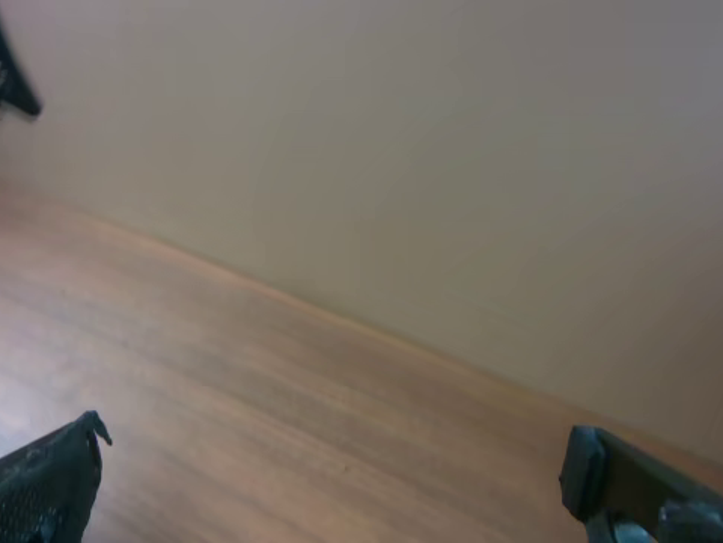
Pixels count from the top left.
which of point column 112, row 383 and point column 353, row 165 does the camera see from farther away
Point column 353, row 165.
Say which is nearer to the lens: point column 187, row 230 or point column 362, row 500.
Point column 362, row 500.
Range to point column 622, row 58, in centimeters? No need to be exact.
50 cm.
Work out how far point column 478, row 98 is from the camera's viewpoint. Measure in centimeters. No need to be exact.
55 cm.
Depth reading at point column 580, row 341, in centimeters? No need to be exact.
62 cm.
Give the 3D distance separating point column 478, row 98 and point column 187, row 230. Measure in centimeters. No need to be exact.
47 cm.
